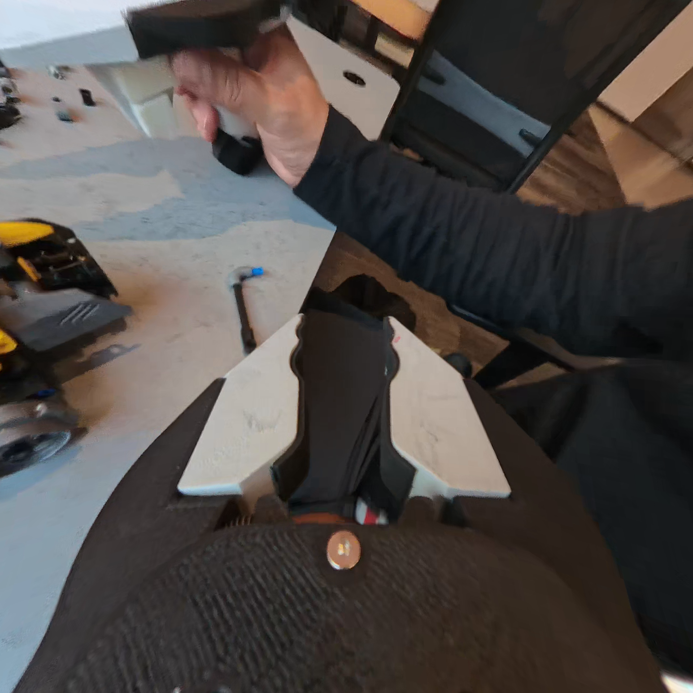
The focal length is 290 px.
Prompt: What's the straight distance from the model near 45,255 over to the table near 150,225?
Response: Approx. 9.1 centimetres

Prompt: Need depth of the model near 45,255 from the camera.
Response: Approx. 12.0 centimetres

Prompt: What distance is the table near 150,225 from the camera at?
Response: Approx. 19.8 centimetres

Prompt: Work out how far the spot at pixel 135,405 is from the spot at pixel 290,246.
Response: Approx. 15.1 centimetres

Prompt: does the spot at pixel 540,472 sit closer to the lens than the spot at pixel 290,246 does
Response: Yep

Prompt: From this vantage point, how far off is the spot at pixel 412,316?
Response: Approx. 60.4 centimetres

